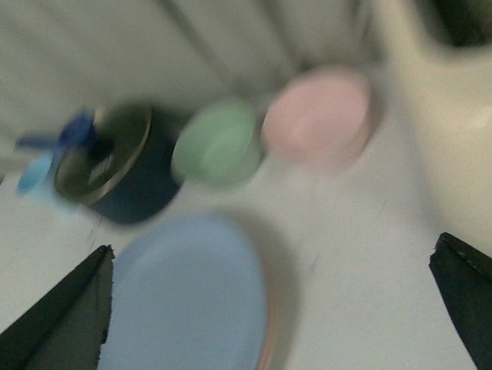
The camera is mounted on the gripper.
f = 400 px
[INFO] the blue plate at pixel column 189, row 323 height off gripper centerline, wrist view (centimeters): down by 28
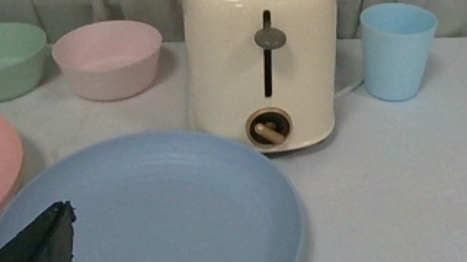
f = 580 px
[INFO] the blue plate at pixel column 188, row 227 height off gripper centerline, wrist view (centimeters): down by 26
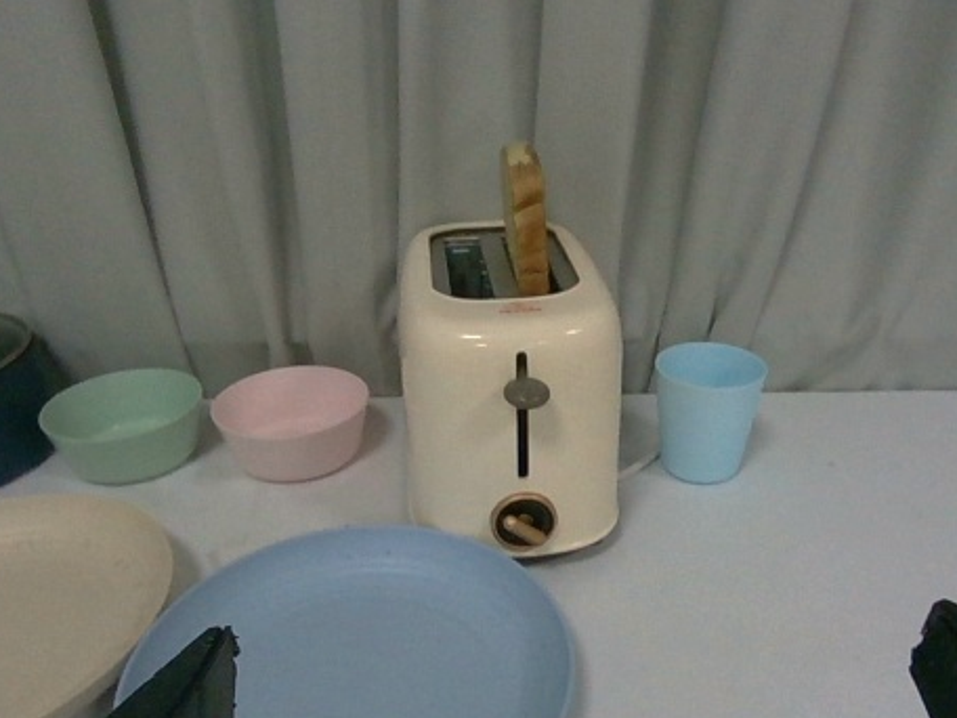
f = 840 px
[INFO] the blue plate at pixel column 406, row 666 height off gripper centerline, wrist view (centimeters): down by 26
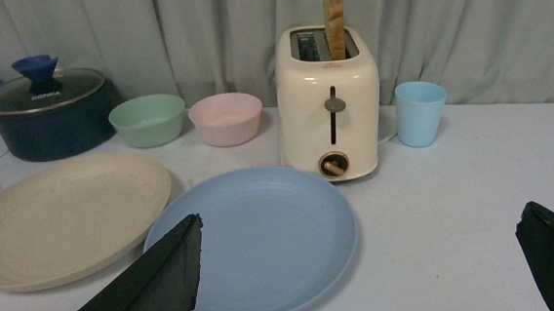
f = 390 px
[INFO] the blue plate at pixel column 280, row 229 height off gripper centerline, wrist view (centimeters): down by 26
